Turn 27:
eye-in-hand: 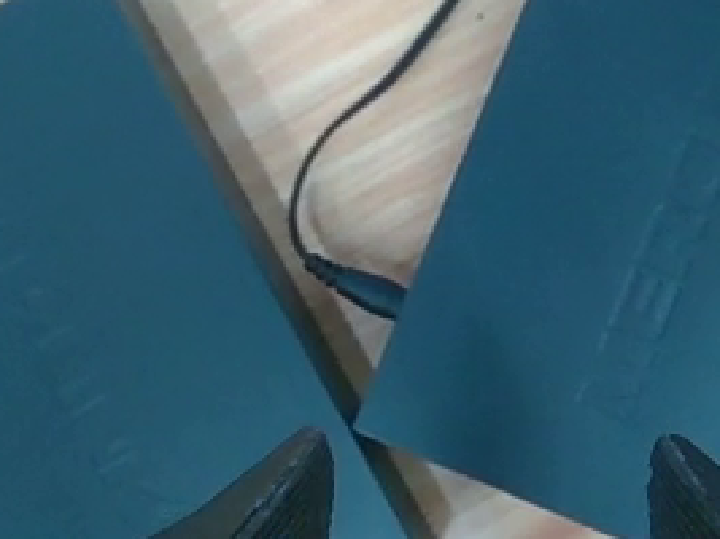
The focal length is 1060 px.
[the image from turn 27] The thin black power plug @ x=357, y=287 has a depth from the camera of 24 centimeters.
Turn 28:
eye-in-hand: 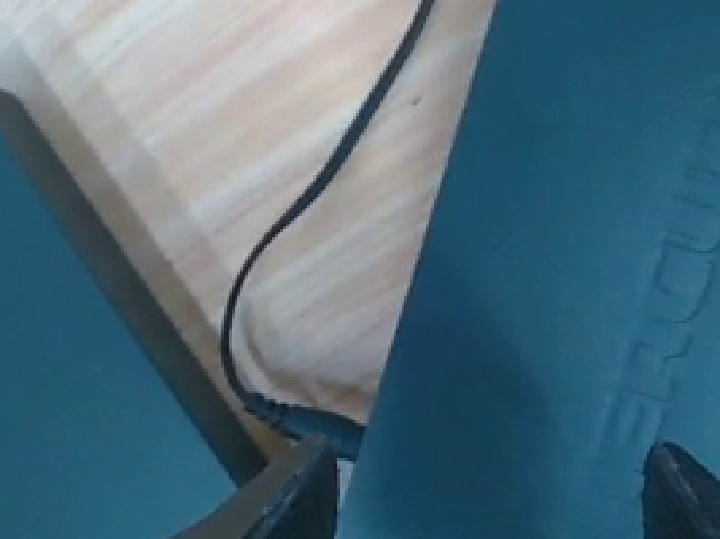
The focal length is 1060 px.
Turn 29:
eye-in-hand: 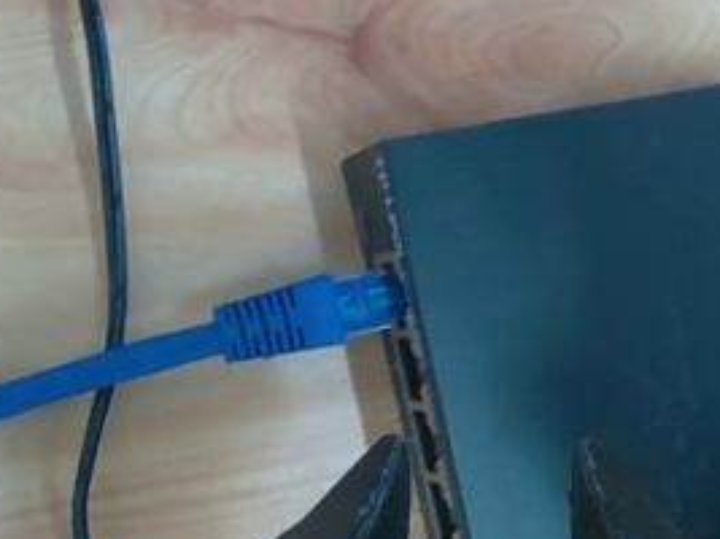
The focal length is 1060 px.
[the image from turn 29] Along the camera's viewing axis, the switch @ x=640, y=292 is 21 centimeters out.
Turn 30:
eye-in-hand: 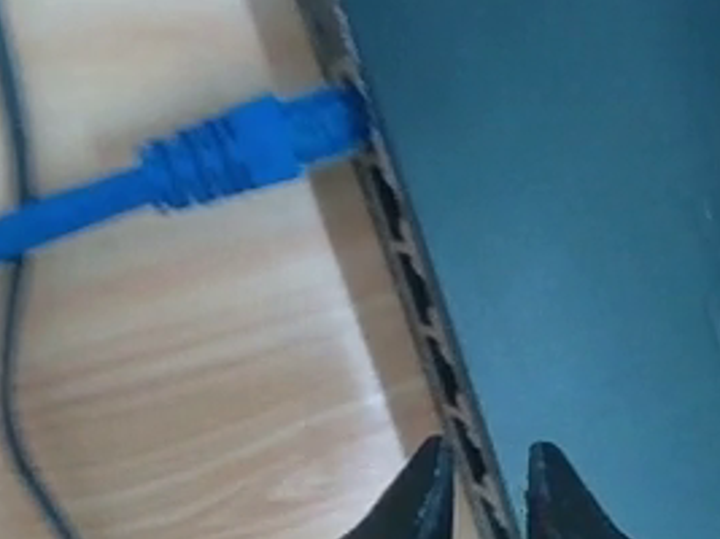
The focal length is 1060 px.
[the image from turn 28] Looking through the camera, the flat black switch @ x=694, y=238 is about 19 centimeters away.
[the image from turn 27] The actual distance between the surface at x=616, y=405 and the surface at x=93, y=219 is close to 12 centimeters.
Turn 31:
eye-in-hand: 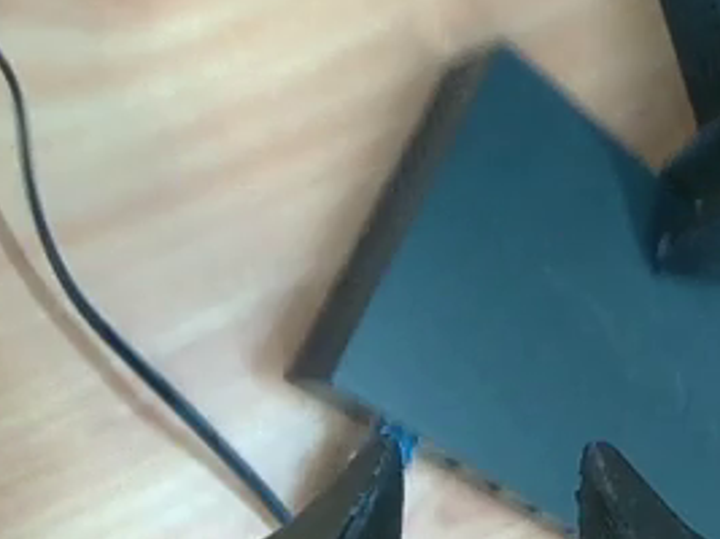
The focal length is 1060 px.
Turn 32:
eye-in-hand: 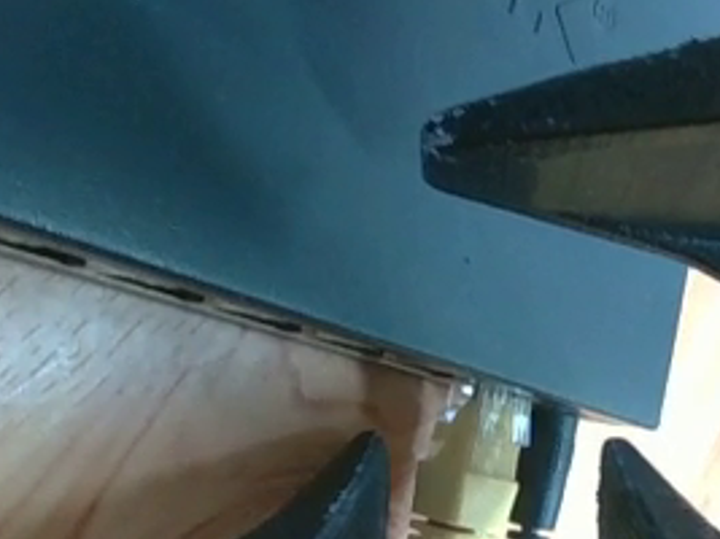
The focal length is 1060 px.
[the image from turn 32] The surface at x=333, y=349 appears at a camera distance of 14 centimeters.
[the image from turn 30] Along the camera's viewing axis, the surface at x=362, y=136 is 16 centimeters out.
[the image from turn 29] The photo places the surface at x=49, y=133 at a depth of 20 centimeters.
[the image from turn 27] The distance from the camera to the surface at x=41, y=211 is 25 centimeters.
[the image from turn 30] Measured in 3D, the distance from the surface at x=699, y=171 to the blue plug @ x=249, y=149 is 7 centimeters.
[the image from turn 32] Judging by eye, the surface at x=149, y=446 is 13 centimeters from the camera.
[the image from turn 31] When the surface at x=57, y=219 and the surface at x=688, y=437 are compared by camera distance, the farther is the surface at x=688, y=437.
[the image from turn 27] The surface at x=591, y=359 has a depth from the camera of 22 centimeters.
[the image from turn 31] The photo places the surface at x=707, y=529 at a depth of 29 centimeters.
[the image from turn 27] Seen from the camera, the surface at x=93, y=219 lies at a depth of 25 centimeters.
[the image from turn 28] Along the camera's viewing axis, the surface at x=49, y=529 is 22 centimeters out.
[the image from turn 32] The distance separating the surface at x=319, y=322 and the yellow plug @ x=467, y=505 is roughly 5 centimeters.
